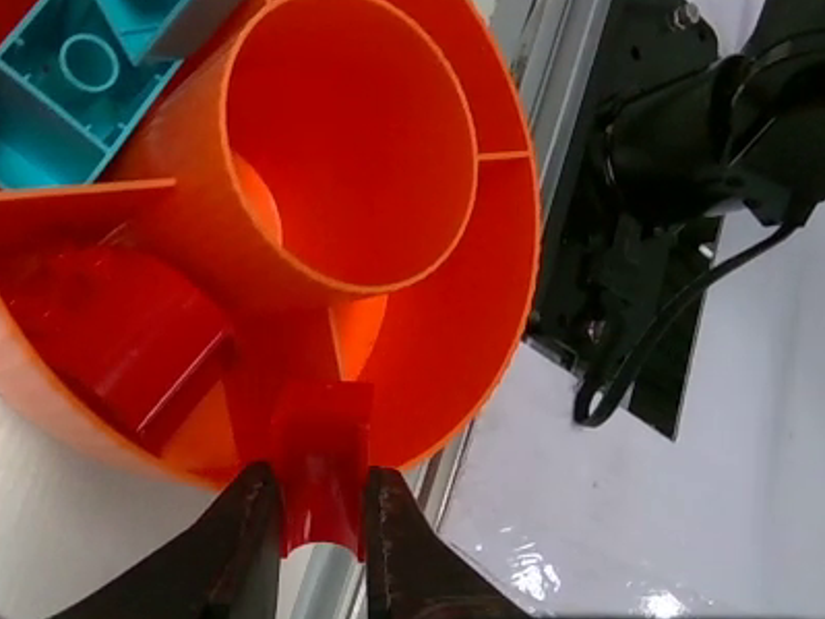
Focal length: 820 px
After rotating the image 360 degrees, does the red brick @ (112, 326) appear to the left of the small red lego @ (323, 456)?
yes
A tool is carried from the central cup @ (352, 143) straight over to the red brick @ (112, 326). Does it head right or left in the picture?
left
A robot ignoring depth compares the image sizes of the central cup @ (352, 143) and the small red lego @ (323, 456). Would it overestimate or underestimate the true size of the small red lego @ (323, 456) relative to the central cup @ (352, 143)?
overestimate
